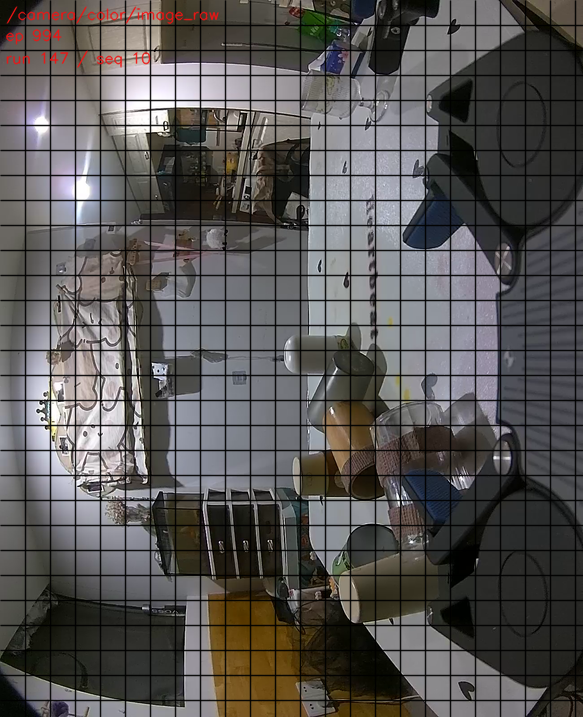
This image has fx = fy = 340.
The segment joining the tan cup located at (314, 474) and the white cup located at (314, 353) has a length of 18.3 cm.
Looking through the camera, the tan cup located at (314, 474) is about 42.6 cm away.
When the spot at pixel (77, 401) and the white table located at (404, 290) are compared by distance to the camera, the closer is the white table located at (404, 290).
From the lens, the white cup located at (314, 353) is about 51.1 cm away.
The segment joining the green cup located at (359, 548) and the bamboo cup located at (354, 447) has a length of 12.5 cm.
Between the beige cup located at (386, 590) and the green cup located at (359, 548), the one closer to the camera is the beige cup.
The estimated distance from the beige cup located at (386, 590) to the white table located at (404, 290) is 32.0 cm.
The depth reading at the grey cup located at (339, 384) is 44.1 cm.
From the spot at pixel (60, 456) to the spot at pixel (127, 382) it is 48.8 cm.
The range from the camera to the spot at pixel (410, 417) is 27.3 cm.
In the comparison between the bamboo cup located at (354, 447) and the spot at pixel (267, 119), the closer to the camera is the bamboo cup located at (354, 447).
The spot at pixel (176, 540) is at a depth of 101.7 cm.
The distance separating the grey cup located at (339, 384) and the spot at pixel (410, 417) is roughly 17.6 cm.
